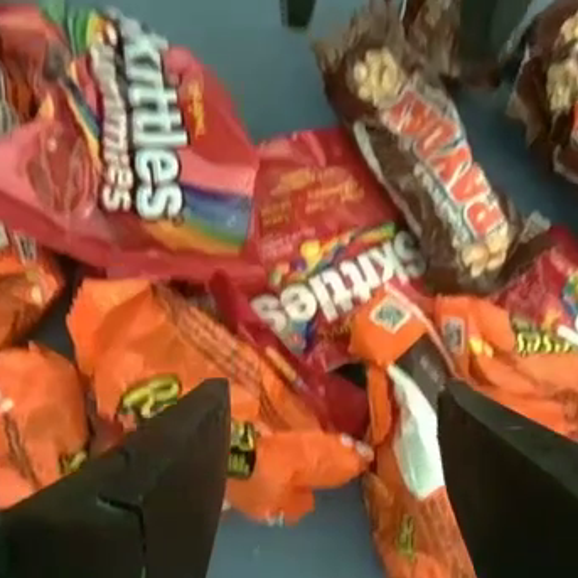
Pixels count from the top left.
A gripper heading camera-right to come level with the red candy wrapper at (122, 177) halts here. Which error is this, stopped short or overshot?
Overshot
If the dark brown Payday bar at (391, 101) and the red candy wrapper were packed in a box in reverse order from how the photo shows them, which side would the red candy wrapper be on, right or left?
Right
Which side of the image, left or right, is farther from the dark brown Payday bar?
Left
